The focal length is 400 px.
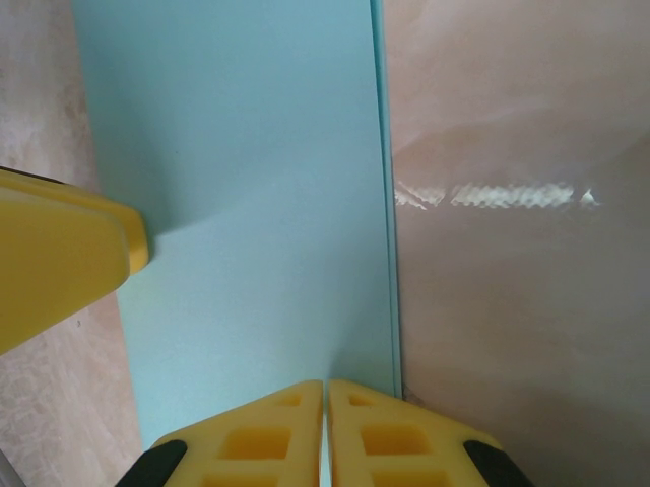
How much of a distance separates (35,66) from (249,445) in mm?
206

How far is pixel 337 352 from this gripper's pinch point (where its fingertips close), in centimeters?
1.2

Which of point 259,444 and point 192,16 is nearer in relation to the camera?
point 259,444

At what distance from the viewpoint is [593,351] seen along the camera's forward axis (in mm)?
60

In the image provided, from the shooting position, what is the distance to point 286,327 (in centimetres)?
10.1

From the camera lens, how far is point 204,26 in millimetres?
105

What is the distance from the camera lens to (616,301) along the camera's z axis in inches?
2.24

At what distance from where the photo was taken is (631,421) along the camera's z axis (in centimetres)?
5.8

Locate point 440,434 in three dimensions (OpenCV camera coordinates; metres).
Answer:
(0.019, 0.031, 0.065)

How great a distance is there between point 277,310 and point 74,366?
16.9 centimetres

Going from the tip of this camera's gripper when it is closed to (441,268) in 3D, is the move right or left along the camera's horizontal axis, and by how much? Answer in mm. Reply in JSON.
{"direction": "right", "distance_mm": 21}

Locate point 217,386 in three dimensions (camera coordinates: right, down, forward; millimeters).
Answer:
(-34, 43, 124)

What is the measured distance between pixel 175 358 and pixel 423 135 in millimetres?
114

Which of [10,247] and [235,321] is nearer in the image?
[10,247]

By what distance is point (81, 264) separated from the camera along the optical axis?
0.266 ft

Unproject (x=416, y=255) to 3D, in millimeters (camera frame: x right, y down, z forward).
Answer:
(17, 1, 76)

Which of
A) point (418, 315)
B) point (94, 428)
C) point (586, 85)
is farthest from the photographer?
point (94, 428)

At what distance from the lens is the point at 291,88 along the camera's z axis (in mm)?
89

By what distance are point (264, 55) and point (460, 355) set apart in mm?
78

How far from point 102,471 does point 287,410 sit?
19.1 cm

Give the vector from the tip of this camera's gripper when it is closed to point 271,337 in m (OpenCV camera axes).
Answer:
(-0.015, -0.012, 0.012)

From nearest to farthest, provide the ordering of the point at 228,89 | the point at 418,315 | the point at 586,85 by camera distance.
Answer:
1. the point at 586,85
2. the point at 418,315
3. the point at 228,89

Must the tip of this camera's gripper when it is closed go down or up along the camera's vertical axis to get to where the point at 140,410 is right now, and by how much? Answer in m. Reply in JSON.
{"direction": "down", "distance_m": 0.032}

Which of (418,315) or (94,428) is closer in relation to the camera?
(418,315)

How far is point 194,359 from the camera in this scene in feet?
0.43

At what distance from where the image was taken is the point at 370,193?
0.08m
